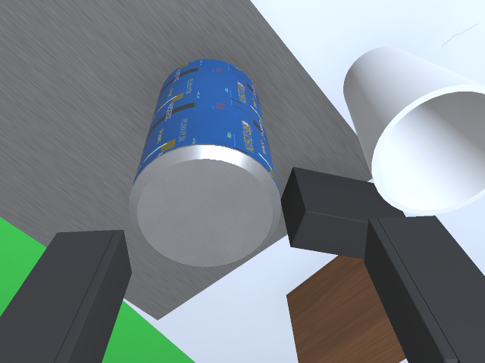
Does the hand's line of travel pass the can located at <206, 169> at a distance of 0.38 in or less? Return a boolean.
false
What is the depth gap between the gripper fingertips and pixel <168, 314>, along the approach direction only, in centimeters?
22.8 cm.
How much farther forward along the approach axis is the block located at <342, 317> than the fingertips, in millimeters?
170 mm more.
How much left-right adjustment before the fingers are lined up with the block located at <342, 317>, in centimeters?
Estimate: 7.7 cm to the right.
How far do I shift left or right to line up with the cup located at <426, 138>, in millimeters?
It's 113 mm to the right.
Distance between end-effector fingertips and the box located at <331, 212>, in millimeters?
I'd put it at 192 mm.
